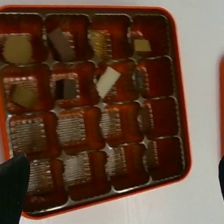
Relative to the camera, is point (101, 104) nearer than point (220, 222)? Return a boolean. Answer: true
please estimate depth for point (141, 8)
[inches] Just the number. Answer: 12.0
Tell me the distance from the viewpoint to point (134, 106). [inches] Just the number. Answer: 13.1
In this picture, how far from the camera is the small brown-to-tan chocolate lumps at (108, 81)? [inches] Just the number. Answer: 12.9
Find the distance between point (62, 75) and the camera. [inches] Just the number. Answer: 12.5
So how far away from us is point (25, 101) in this picture? [inches] Just the number. Answer: 11.8
Check whether the distance from the camera to point (130, 45) exceeds 30 in. Return a boolean. Answer: false
